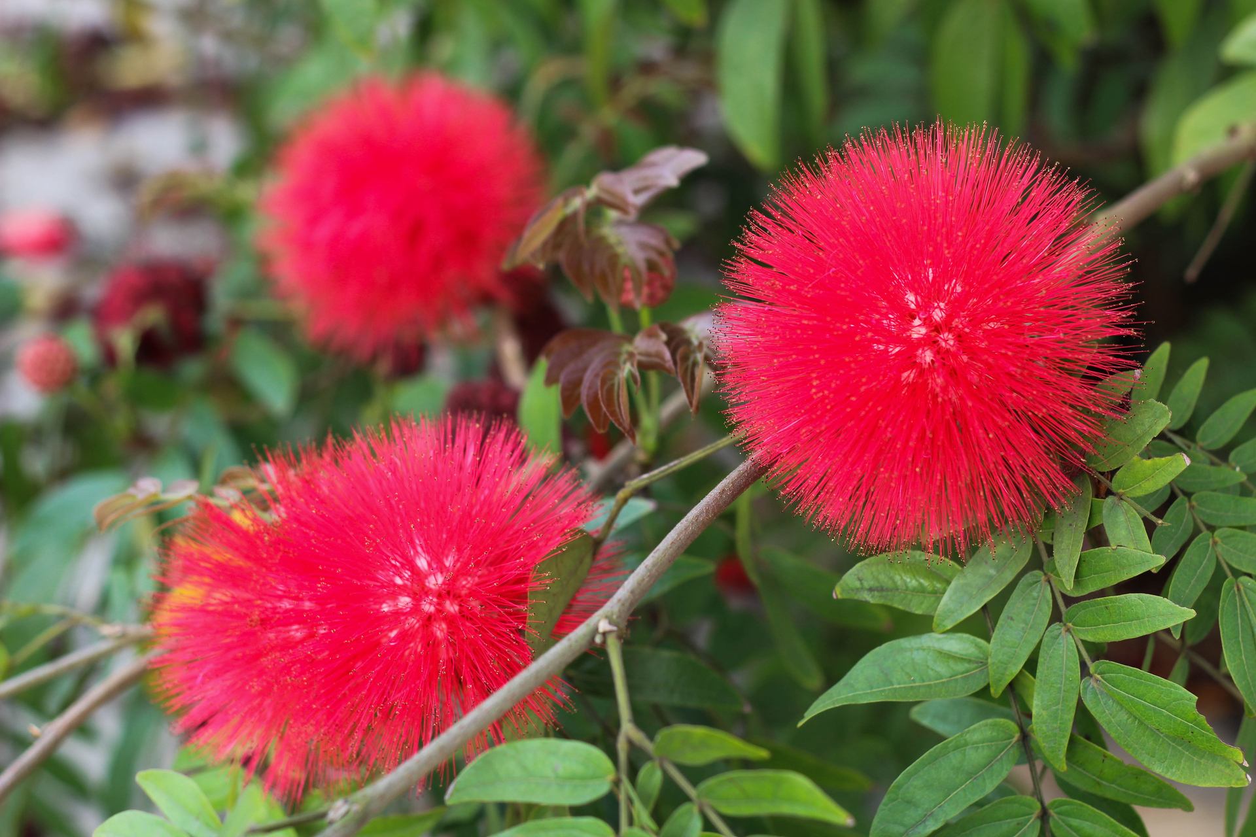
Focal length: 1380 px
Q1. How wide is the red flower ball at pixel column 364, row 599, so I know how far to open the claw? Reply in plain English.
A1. Approximately 7.0 cm.

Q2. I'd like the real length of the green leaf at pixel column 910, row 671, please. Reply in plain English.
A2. It's about 2.7 cm long.

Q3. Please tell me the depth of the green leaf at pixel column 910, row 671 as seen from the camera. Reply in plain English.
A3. 19.8 cm, roughly.

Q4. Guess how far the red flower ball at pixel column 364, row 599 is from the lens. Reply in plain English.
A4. It's about 20.4 cm away.

